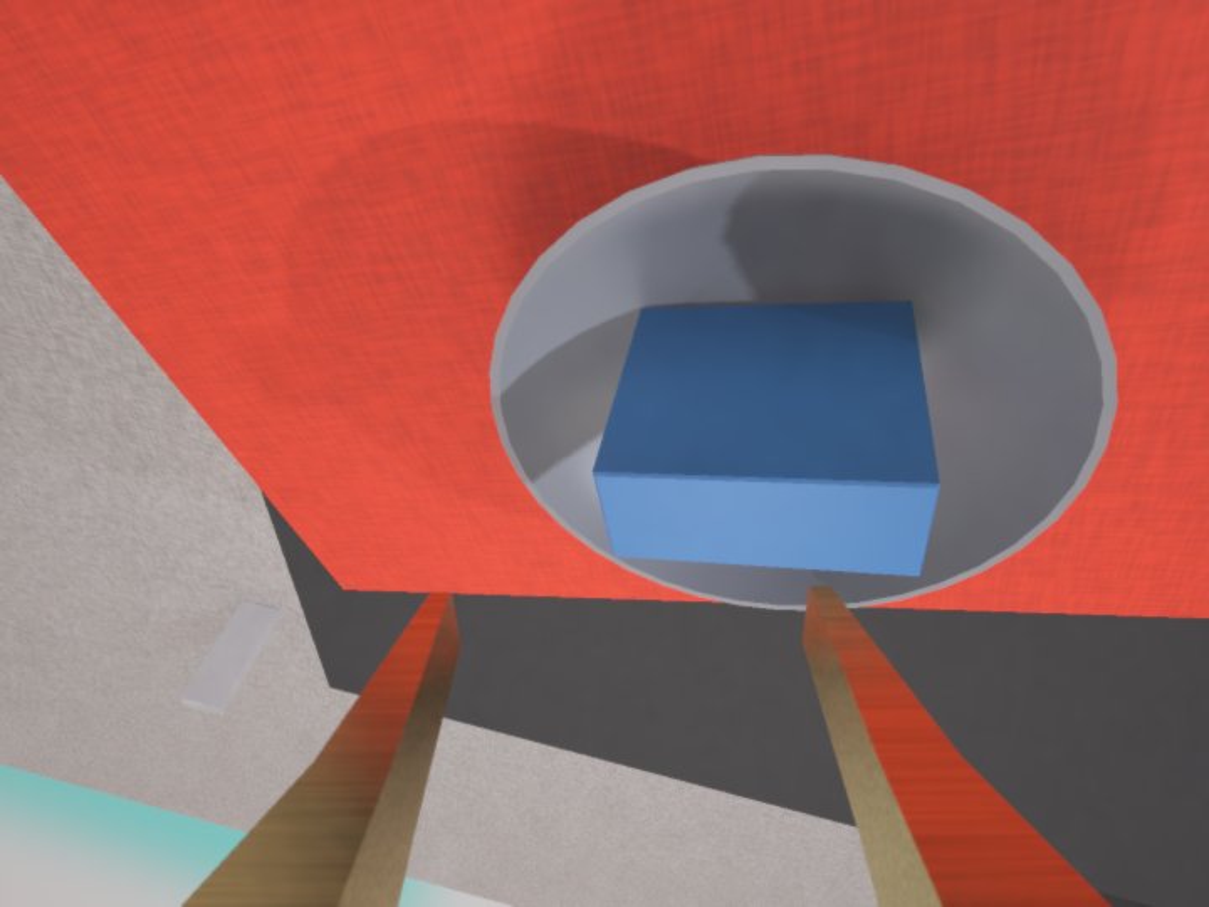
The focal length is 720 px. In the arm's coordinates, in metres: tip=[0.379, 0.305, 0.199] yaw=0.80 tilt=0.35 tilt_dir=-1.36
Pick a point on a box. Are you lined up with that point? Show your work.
Box: pixel (771, 439)
Where the gripper would land: (708, 244)
Error right in the picture ~ 0.024 m
Error up in the picture ~ -0.018 m
Picture right, in the arm's axes = (cos(yaw), sin(yaw)) = (cos(0.80), sin(0.80)) = (0.697, 0.717)
Picture up, in the arm's axes = (-sin(yaw), cos(yaw)) = (-0.717, 0.697)
Move = error right * picture right + error up * picture up = 0.024 * (0.697, 0.717) + (-0.018) * (-0.717, 0.697) = (0.030, 0.005) m
New position = tip + move = (0.379, 0.305) + (0.030, 0.005) = (0.409, 0.310) m
Distance to move = sqrt(0.030**2 + 0.005**2) = 0.030 m
Lined up (within 0.02 m)? 0.030 >= 0.02, so no
